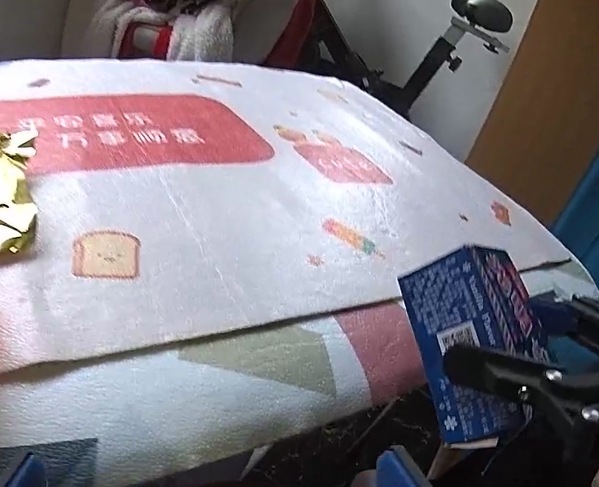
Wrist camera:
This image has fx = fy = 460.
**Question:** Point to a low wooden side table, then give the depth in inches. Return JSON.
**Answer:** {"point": null, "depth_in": null}

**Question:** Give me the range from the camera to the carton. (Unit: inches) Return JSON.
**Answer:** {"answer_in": 7.2}

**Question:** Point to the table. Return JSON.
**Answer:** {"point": [211, 190]}

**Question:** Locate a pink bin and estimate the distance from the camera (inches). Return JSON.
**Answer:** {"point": null, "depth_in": null}

